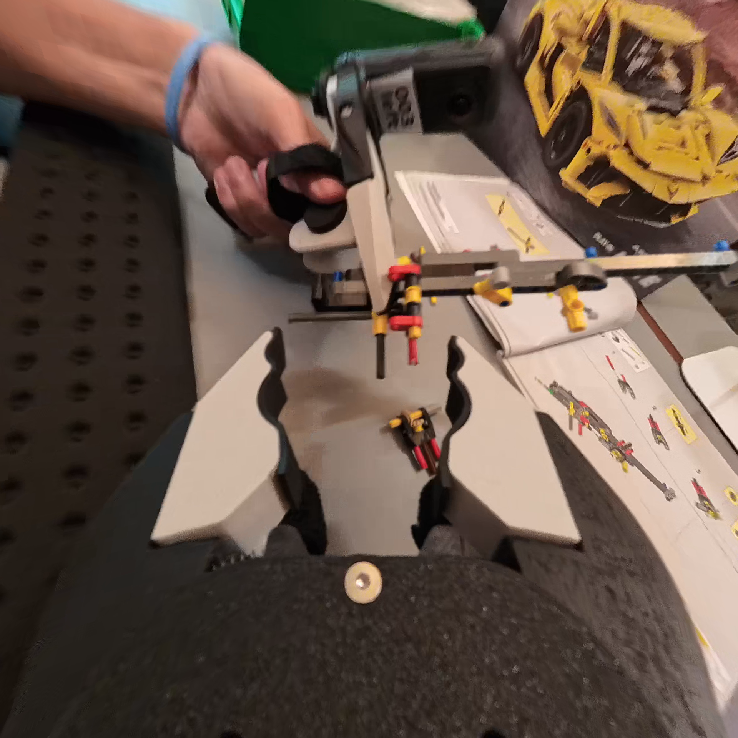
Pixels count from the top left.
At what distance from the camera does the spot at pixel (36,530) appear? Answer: Roughly 13.2 centimetres from the viewpoint.
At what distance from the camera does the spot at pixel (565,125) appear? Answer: Roughly 38.0 centimetres from the viewpoint.
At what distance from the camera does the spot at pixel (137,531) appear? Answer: Roughly 6.0 centimetres from the viewpoint.
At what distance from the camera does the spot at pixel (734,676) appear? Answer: Roughly 21.1 centimetres from the viewpoint.
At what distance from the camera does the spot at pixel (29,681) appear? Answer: Roughly 4.3 centimetres from the viewpoint.
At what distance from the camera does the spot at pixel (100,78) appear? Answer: Roughly 20.5 centimetres from the viewpoint.
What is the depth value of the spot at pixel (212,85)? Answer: Roughly 18.5 centimetres from the viewpoint.
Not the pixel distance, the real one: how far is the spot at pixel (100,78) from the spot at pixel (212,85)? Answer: About 8.8 centimetres apart.
